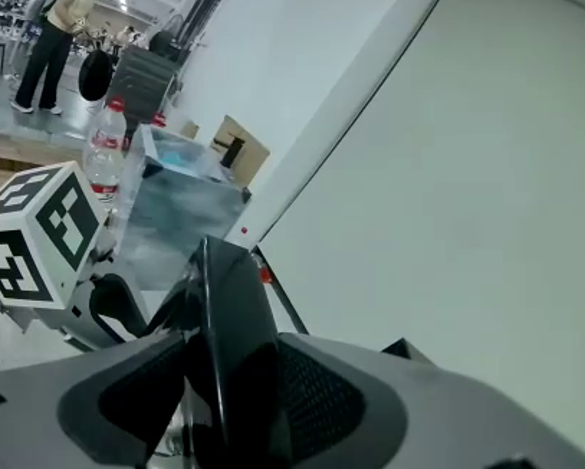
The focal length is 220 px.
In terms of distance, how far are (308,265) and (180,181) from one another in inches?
27.21

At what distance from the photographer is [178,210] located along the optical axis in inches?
32.45

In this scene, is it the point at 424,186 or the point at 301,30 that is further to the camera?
the point at 301,30

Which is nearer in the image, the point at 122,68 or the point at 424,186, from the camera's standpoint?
the point at 424,186

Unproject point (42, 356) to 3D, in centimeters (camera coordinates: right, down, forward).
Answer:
(-88.7, 48.6, 40.8)

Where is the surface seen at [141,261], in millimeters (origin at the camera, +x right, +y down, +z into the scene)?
(-733, 139, 899)

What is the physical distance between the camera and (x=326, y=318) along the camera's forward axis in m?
0.975

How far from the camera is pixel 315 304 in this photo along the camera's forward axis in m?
1.018

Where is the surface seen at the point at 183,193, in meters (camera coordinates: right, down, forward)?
(-0.426, -0.166, 0.778)

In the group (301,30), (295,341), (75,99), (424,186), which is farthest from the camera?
(75,99)

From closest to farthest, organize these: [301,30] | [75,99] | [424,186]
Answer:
[424,186] → [301,30] → [75,99]

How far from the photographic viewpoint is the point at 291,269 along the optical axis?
1.123 meters

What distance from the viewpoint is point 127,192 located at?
2.554ft

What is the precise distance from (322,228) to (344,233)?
0.360 feet

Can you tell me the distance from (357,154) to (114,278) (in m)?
1.019

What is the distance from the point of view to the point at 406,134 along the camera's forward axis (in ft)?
2.798

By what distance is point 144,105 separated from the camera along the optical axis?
57.51 inches

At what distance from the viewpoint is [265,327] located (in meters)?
0.114

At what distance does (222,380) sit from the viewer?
0.088 meters

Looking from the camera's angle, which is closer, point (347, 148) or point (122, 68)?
point (347, 148)

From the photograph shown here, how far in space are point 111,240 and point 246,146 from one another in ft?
3.558

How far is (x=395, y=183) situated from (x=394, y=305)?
46.8 centimetres

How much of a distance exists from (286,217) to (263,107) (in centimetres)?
61.9
